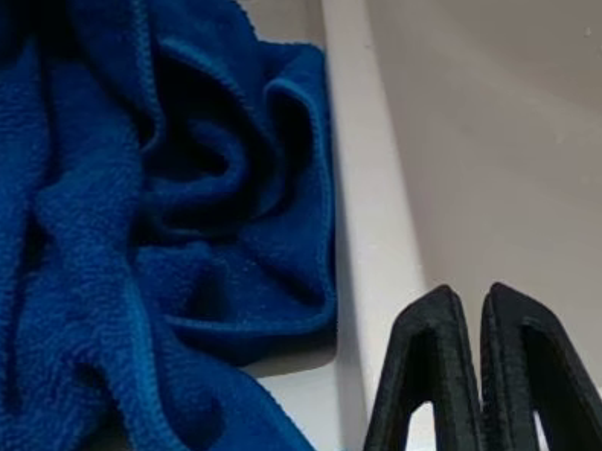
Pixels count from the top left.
Q: What is the depth value of the spot at pixel 192,60? Round it.
A: 31 cm.
Q: Is the spot at pixel 470,134 in excess of 100 cm from the lens?
A: No.
Q: Quick one: the spot at pixel 58,335 or the spot at pixel 532,191, which is farther out from the camera?
A: The spot at pixel 532,191.
Q: How far does the towel at 2,200 lie from the point of view of this shot? Round it.
A: 26 cm.
Q: Find which of the spot at pixel 307,235 and the spot at pixel 334,447 lies farther from the camera.
A: The spot at pixel 307,235.
Q: Say the depth of the spot at pixel 69,261. Round it.
A: 24 cm.
